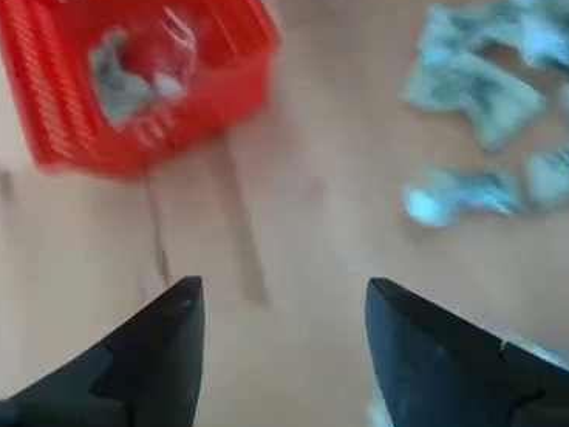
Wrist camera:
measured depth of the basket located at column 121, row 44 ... 0.270 m
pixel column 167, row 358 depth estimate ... 0.072 m
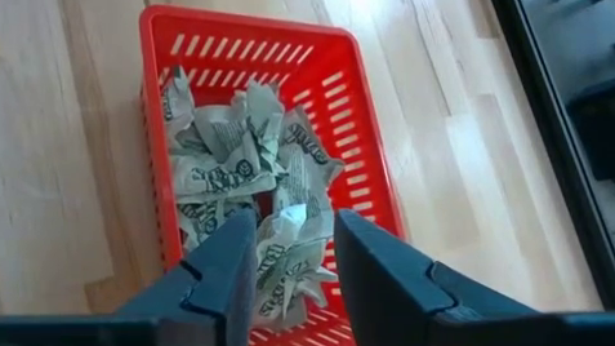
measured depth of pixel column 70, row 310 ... 0.166 m
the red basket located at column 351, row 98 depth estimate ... 0.222 m
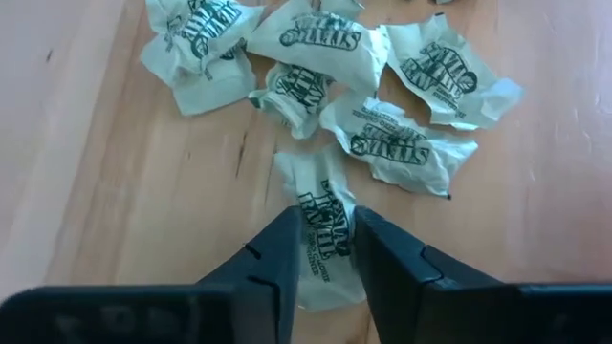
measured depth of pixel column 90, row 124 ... 0.122 m
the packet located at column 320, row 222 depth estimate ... 0.106 m
